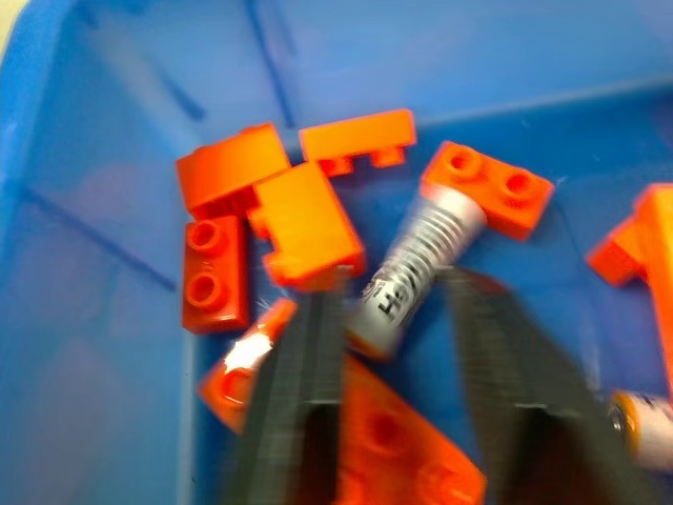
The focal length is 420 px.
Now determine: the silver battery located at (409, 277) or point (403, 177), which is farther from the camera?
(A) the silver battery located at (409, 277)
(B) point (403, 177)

(B)

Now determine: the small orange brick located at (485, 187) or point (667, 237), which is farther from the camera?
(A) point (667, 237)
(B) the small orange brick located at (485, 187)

(B)

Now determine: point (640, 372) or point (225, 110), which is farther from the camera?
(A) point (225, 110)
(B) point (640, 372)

(A)

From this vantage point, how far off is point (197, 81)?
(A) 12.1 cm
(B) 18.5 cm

(A)

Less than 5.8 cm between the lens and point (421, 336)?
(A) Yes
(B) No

(B)

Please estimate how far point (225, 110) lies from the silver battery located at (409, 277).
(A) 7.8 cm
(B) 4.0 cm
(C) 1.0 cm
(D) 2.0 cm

(A)

